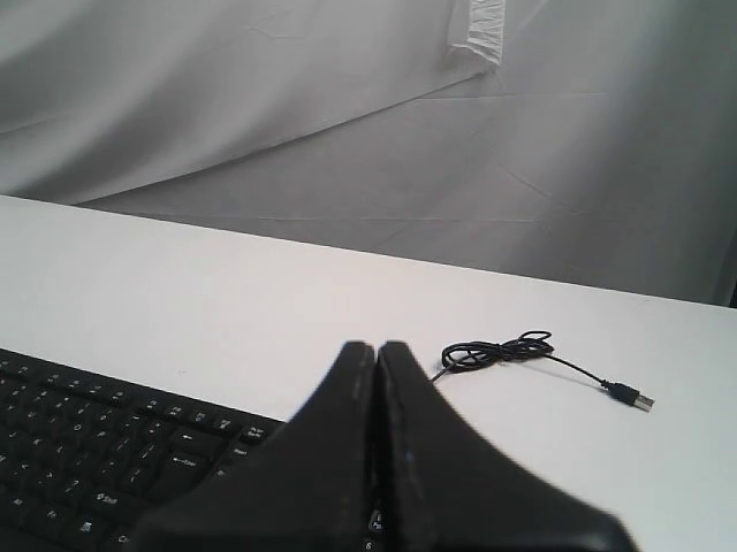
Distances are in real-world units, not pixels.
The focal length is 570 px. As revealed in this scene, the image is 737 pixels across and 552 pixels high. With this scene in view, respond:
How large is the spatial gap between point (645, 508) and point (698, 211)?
0.809m

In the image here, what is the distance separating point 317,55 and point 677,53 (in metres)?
0.620

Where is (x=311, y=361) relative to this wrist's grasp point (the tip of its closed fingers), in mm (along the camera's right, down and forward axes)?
(-51, 62, 382)

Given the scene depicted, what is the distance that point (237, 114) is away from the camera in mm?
1147

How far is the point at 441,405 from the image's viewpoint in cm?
8.9

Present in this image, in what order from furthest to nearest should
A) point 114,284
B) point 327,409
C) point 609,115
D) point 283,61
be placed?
point 283,61 → point 609,115 → point 114,284 → point 327,409

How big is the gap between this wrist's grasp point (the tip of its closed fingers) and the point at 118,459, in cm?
30.2

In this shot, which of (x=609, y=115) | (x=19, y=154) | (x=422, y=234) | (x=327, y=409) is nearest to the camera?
(x=327, y=409)

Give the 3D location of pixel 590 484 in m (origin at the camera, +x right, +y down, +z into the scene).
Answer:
(0.151, 0.157, 0.389)

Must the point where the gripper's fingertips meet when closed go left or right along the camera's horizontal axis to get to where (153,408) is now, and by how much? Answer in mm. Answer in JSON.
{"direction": "left", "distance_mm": 151}

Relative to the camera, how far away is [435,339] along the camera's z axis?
1.801 ft

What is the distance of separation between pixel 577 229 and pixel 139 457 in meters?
0.923

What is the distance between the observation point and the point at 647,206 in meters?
1.041

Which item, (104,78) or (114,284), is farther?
(104,78)

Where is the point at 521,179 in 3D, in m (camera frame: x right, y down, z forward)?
(0.291, -0.140, 1.080)

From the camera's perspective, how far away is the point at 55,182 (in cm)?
128.8

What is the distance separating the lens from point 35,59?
46.54 inches

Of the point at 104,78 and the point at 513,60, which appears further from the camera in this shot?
the point at 104,78

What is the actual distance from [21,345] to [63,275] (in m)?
0.147

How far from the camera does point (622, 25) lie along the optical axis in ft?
3.112

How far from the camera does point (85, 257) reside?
2.223 ft

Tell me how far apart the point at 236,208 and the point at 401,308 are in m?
0.735

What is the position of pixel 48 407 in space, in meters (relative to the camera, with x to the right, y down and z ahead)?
(-0.219, 0.106, 0.393)

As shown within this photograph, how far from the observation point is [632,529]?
35.6 centimetres

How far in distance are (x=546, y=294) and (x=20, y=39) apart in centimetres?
115.8

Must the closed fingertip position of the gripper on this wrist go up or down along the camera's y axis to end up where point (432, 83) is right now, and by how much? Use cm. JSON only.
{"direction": "up", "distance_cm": 34.8}

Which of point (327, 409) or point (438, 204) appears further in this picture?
point (438, 204)
